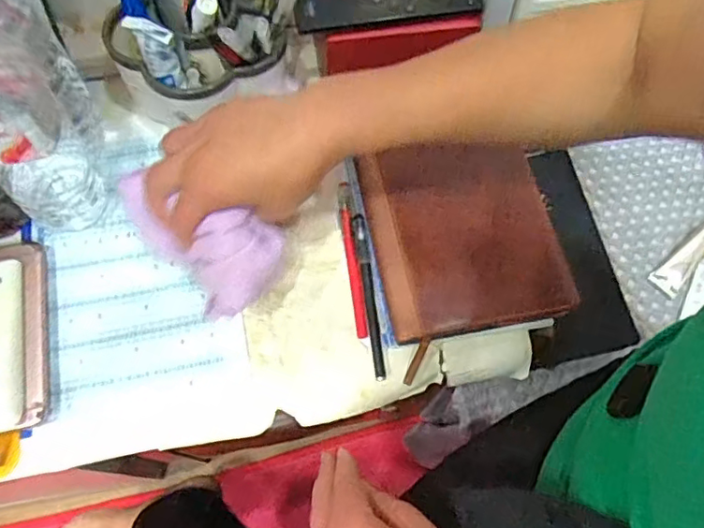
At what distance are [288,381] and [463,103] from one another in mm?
251

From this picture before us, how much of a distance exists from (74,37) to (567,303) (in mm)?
513

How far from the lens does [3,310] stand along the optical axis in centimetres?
43.3

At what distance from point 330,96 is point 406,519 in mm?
265

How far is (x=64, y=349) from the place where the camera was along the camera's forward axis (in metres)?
0.46

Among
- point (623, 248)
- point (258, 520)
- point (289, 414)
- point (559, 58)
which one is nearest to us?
point (559, 58)

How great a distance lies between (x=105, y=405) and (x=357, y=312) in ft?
0.69

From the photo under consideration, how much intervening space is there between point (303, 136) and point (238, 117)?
0.06 m

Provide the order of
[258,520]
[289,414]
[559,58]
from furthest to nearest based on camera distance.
[258,520], [289,414], [559,58]

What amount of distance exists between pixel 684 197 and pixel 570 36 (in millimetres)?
391

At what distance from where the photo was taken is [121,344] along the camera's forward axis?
1.501 ft

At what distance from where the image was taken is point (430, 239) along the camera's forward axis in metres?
0.46

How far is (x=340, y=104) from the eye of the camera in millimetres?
348

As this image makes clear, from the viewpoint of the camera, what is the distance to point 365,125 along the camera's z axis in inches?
13.64

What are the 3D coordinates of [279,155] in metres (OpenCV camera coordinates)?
(-0.046, -0.068, 0.353)

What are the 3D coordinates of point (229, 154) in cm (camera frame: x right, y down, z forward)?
(-7.9, -7.2, 36.5)

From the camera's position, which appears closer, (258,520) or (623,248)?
(623,248)

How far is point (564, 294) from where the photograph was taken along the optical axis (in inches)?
17.59

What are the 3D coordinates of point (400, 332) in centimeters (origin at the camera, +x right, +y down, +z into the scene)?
(3.7, 5.3, 43.5)

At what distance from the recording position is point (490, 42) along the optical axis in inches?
13.68

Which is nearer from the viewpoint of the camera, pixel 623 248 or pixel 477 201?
pixel 477 201

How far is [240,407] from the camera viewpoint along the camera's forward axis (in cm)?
44.5

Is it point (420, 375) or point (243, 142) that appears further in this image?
point (420, 375)
